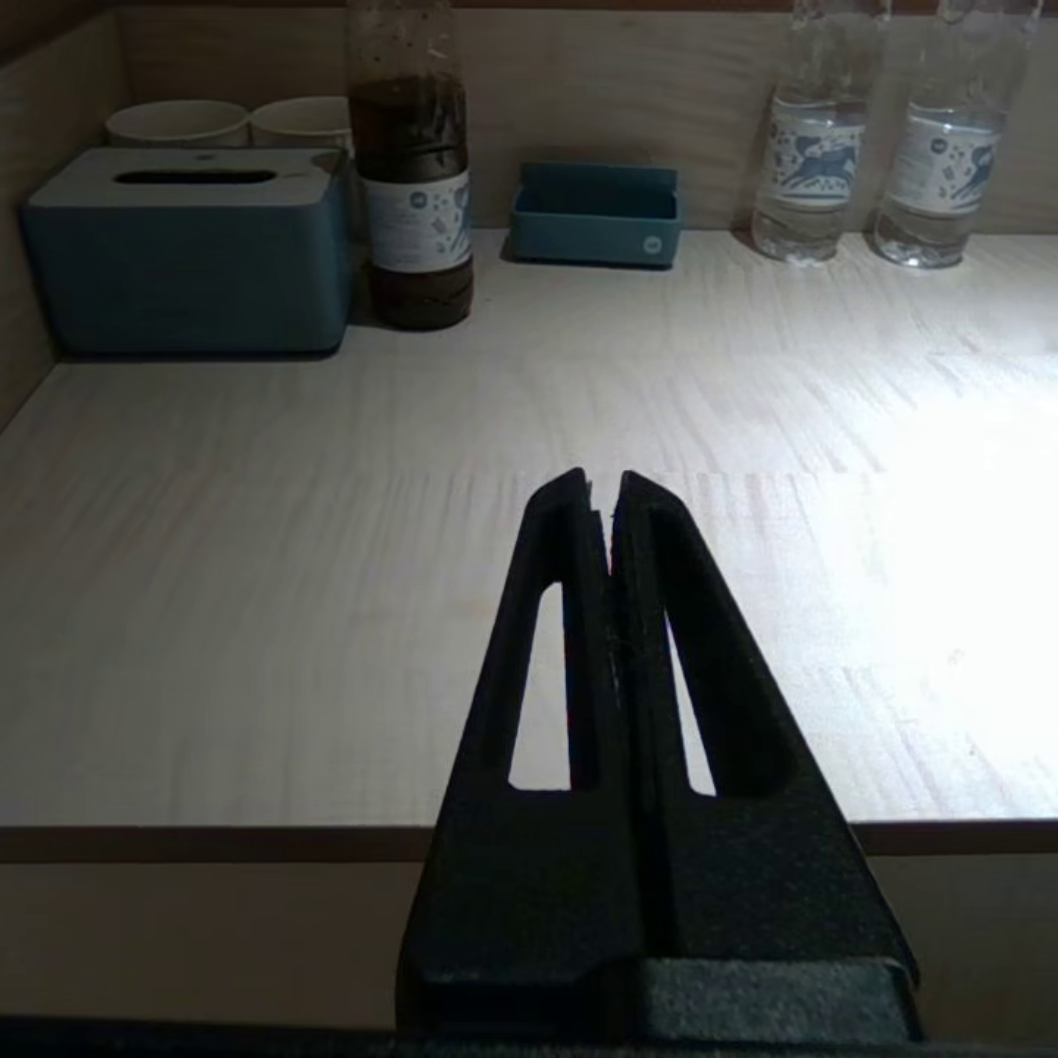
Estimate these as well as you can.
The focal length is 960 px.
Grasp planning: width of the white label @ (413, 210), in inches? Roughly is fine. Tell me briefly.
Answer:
The real width of the white label @ (413, 210) is roughly 2in.
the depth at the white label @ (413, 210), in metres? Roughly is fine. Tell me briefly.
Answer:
Measured from the camera, the white label @ (413, 210) is 0.53m away.
